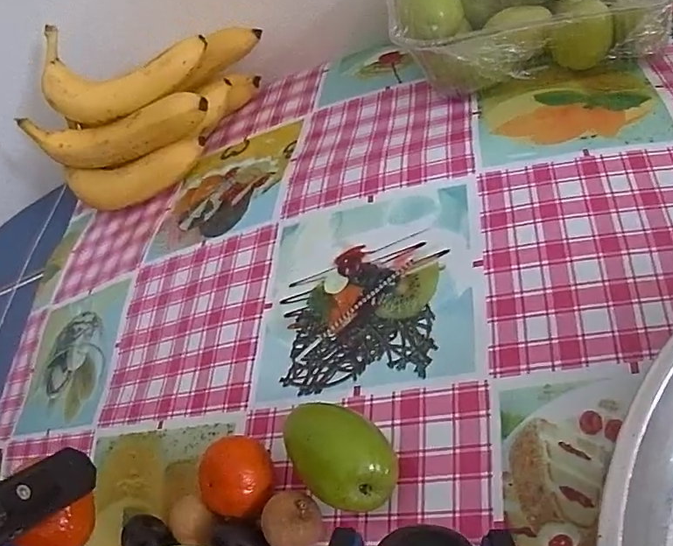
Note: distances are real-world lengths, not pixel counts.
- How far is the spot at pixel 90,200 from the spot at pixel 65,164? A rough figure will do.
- 5 centimeters
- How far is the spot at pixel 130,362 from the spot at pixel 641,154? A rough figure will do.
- 33 centimeters
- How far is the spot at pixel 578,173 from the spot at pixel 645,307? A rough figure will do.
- 9 centimeters
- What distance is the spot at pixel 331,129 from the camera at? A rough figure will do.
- 39 centimeters
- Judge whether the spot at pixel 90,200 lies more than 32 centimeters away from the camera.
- Yep
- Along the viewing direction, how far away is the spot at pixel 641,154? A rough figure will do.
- 25 centimeters
